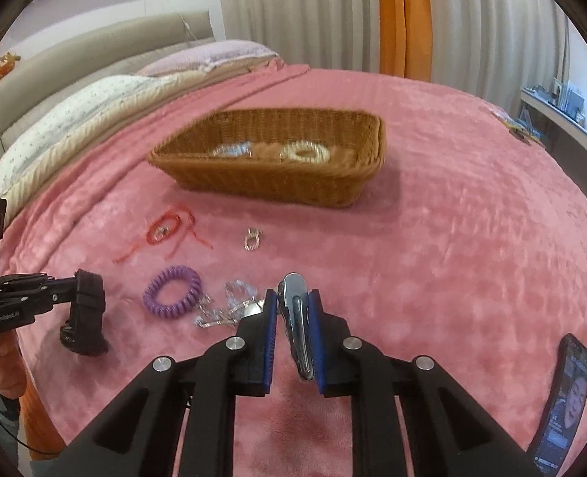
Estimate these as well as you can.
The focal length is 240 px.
Given the point at column 125, row 148 and the point at column 336, row 330, return the one closer to the camera.
[a] the point at column 125, row 148 [b] the point at column 336, row 330
b

In this picture, how far from the camera is the point at column 413, row 200?
[a] 24.0 cm [b] 52.3 cm
a

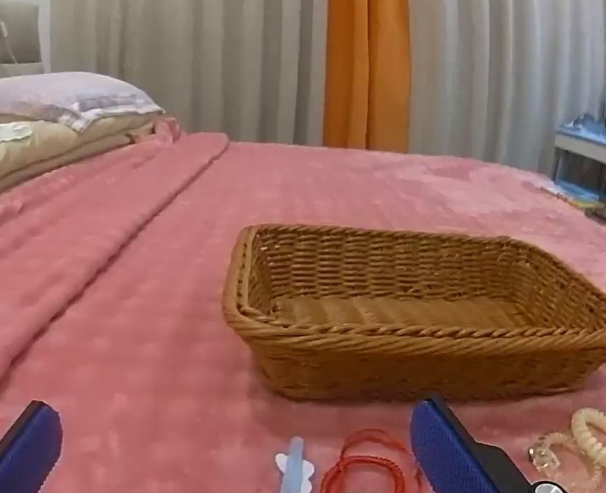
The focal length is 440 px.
Given the point at column 560, row 350 and the point at column 202, row 95, return the one closer to the camera.
[a] the point at column 202, row 95 [b] the point at column 560, row 350
b

In this picture, how far from the camera is the point at column 9, row 66?
[a] 179.2 cm [b] 122.2 cm
b

